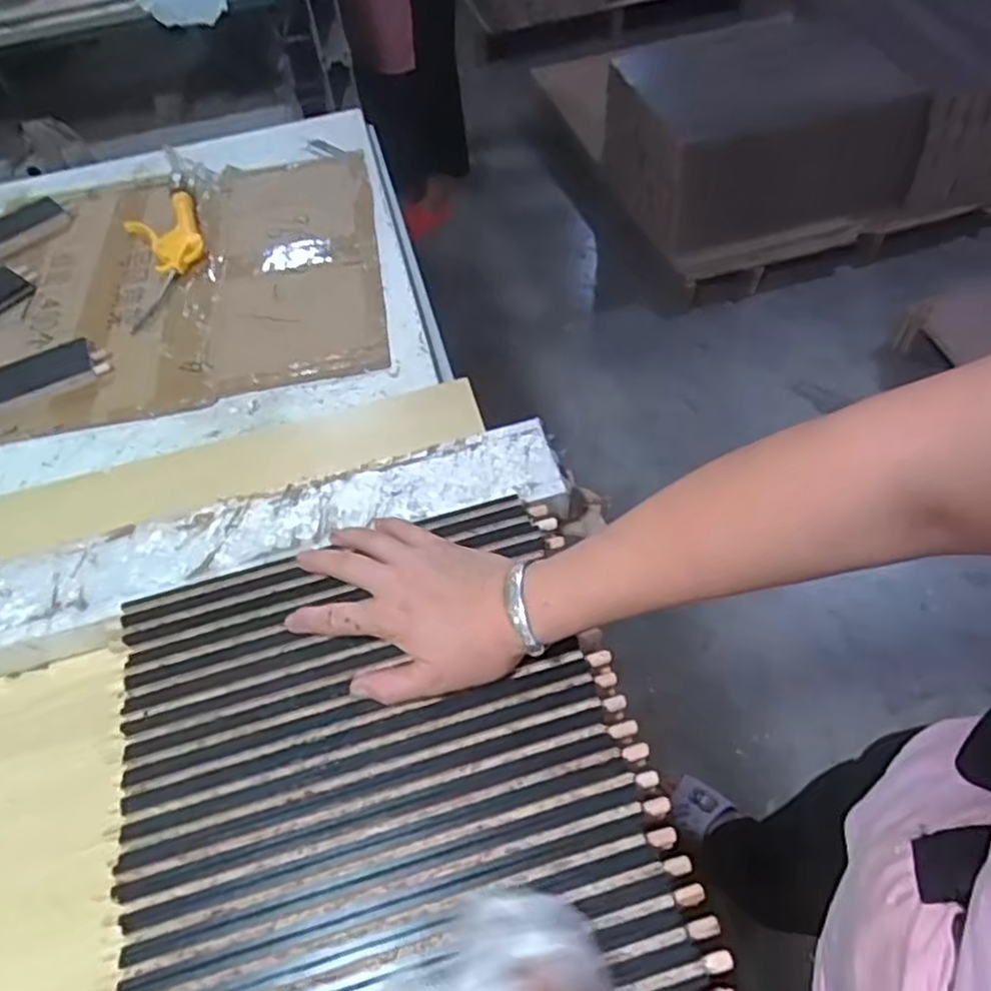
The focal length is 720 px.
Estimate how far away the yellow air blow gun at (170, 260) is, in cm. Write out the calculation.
Edges: (185, 189), (133, 333)
True size ~ 17.3 cm
Size in pixels = sqrt((185 - 133)**2 + (333 - 189)**2) = 153 px
Depth = focal length * true size / size in pixels = 720 * 17.3 / 153 = 81.4 cm
